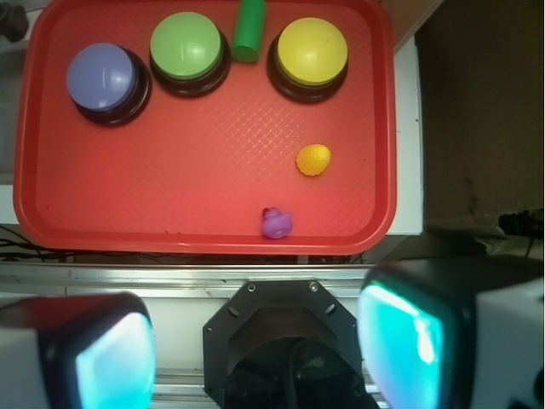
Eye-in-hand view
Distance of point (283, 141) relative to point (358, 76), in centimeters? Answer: 11 cm
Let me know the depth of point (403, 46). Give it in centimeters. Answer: 31 cm
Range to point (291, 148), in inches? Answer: 12 in
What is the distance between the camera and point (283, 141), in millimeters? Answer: 299 mm
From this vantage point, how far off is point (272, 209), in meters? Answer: 0.28 m
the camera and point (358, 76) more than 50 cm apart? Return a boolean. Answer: False
